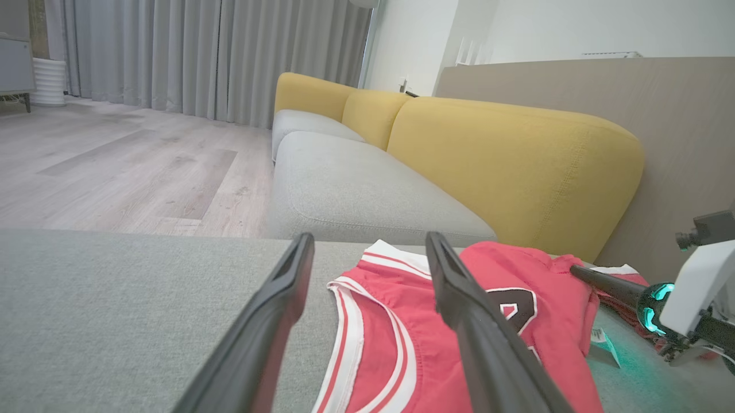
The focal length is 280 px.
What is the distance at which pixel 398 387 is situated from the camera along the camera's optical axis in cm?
19.6

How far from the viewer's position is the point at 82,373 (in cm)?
16.0

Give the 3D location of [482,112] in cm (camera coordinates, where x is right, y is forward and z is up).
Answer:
(40.0, 97.9, 37.5)

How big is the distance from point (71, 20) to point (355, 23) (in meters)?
2.709

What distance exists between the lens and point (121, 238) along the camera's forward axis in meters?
0.304

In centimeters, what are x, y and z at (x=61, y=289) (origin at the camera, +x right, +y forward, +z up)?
(-25.0, 21.7, -5.8)

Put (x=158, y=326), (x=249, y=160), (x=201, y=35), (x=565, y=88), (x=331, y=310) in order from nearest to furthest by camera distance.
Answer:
(x=158, y=326) < (x=331, y=310) < (x=565, y=88) < (x=249, y=160) < (x=201, y=35)

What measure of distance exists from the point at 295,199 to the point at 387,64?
240.1 cm

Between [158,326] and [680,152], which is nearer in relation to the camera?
[158,326]

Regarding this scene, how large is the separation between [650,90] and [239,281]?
1125 millimetres

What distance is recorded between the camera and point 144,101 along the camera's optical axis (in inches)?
110.50

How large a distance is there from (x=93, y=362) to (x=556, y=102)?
4.371 ft

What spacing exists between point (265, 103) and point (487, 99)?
8.578ft

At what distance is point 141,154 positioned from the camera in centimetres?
159.1

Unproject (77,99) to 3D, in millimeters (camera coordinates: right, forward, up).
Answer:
(-2721, 2484, 1128)

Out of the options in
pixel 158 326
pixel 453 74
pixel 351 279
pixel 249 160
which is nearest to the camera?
pixel 158 326

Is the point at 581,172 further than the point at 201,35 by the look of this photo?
No

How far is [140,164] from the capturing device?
143.7cm

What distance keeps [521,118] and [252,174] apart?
1462 millimetres

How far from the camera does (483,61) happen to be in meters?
1.753

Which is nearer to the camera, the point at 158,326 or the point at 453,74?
the point at 158,326

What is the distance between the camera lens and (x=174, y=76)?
9.199ft

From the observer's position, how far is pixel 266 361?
0.206ft
